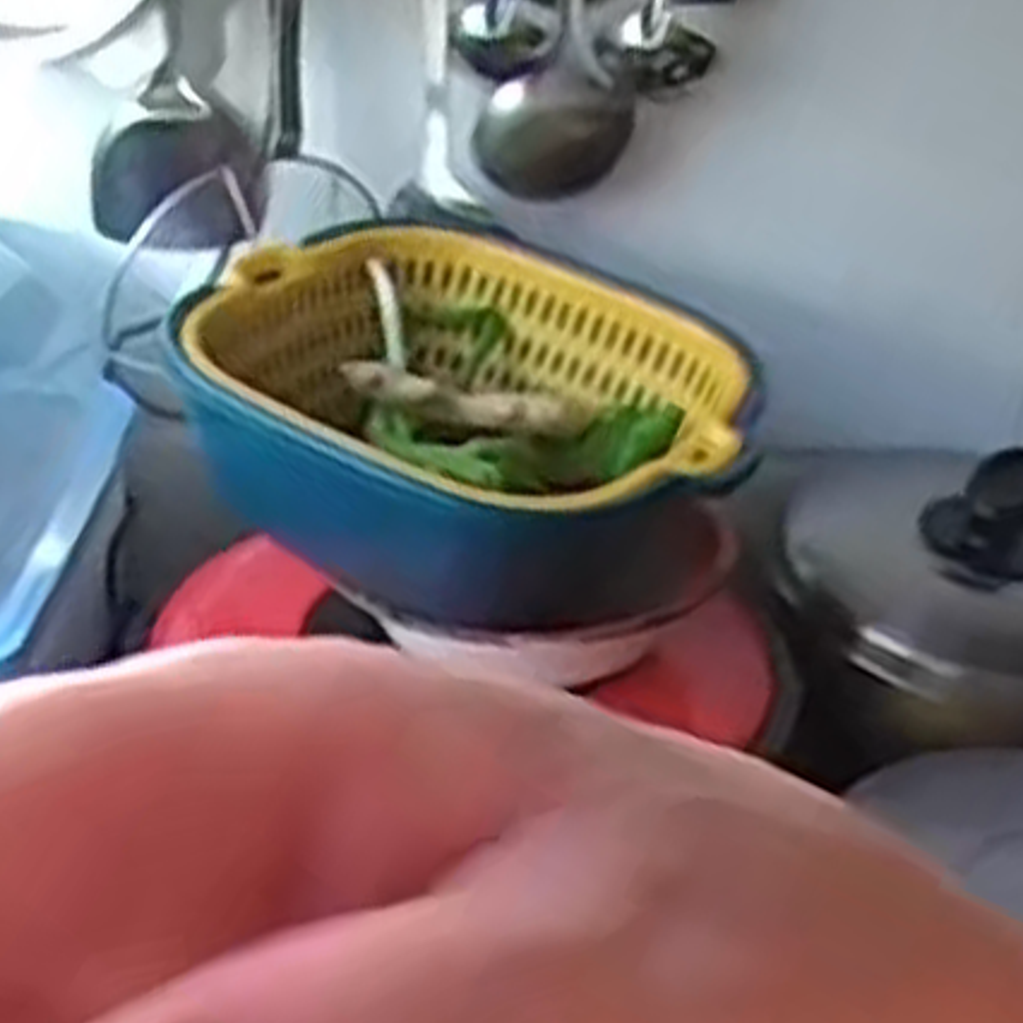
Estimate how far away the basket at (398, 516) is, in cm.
87.8
